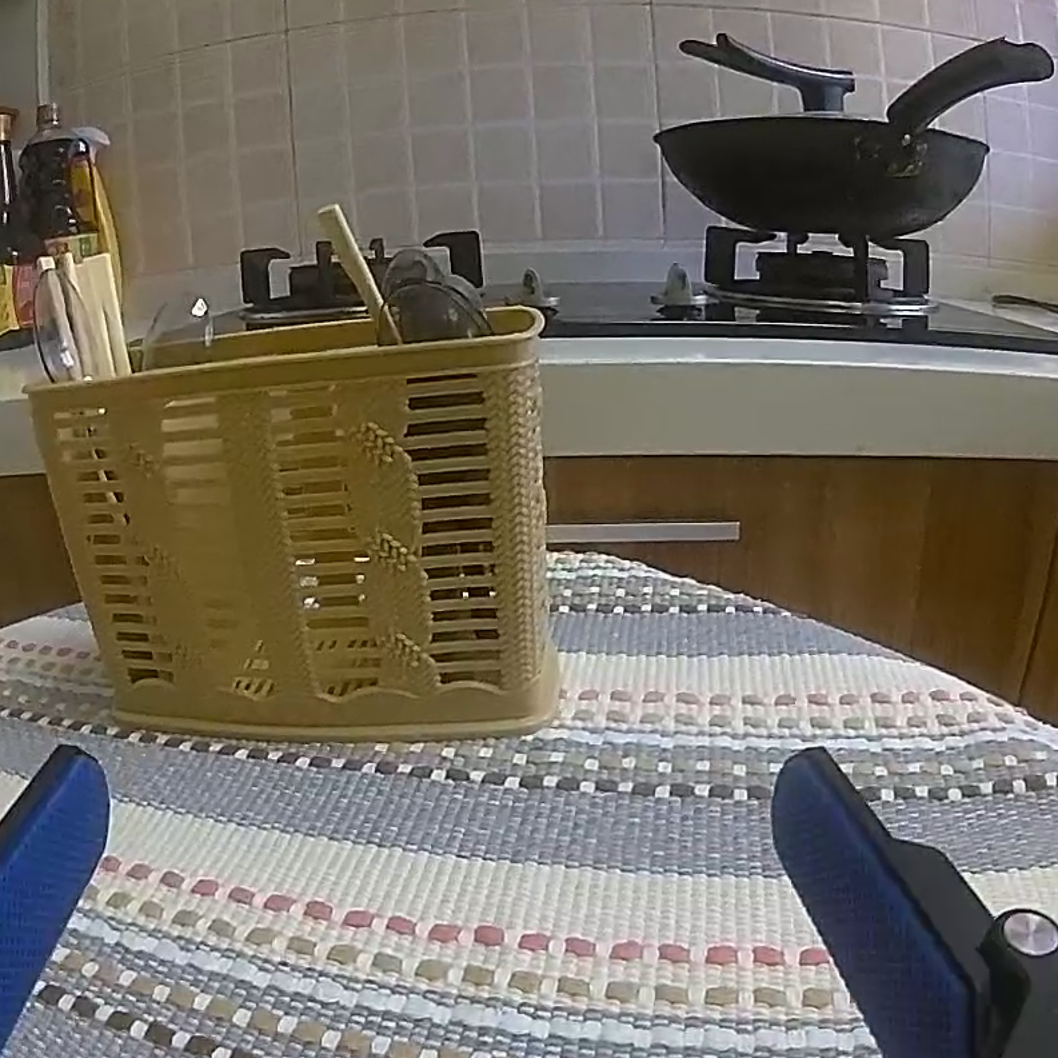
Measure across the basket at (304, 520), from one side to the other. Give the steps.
Physical size ~ 16.3 cm
Edges: (282, 328), (316, 735)
Apparent size = sqrt((316 - 282)**2 + (735 - 328)**2) = 408 px
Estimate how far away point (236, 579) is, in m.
0.286
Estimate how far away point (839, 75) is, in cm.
60.3
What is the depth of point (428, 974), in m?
0.202
